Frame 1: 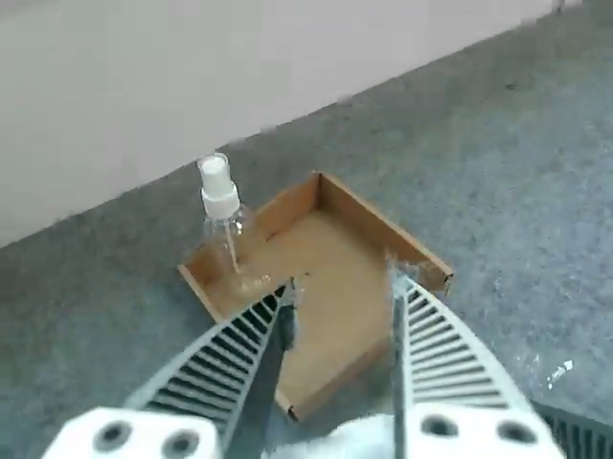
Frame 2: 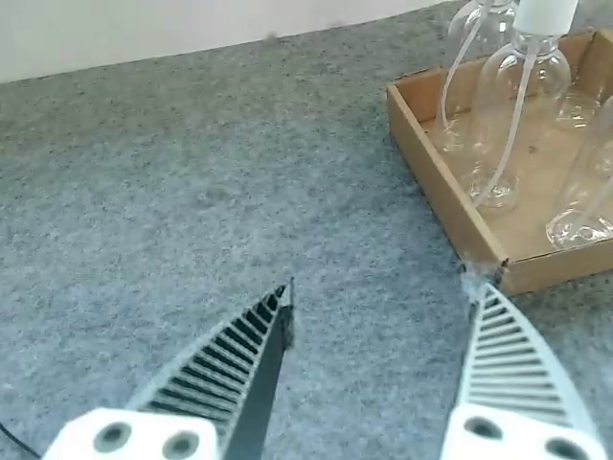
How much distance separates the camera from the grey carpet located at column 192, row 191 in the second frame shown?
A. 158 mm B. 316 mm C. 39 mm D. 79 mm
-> B.
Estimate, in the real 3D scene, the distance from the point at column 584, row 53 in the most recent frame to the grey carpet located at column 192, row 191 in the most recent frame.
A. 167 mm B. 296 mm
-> B.
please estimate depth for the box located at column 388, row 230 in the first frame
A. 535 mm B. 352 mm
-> B.
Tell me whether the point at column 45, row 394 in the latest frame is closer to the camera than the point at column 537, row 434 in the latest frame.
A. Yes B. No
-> B.
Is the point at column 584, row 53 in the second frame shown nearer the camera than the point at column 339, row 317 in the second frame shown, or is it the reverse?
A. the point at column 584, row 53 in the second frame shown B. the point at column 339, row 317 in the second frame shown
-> B.
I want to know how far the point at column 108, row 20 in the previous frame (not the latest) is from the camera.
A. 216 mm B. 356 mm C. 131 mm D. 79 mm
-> B.
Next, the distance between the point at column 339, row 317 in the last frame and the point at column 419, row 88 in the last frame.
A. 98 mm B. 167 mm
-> B.
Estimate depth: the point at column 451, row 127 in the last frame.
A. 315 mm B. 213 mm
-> A.
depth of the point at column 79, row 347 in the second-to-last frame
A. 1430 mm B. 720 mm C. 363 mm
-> C.
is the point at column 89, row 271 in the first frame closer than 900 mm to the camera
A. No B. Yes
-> B.
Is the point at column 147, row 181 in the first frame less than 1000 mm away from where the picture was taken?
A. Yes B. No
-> A.
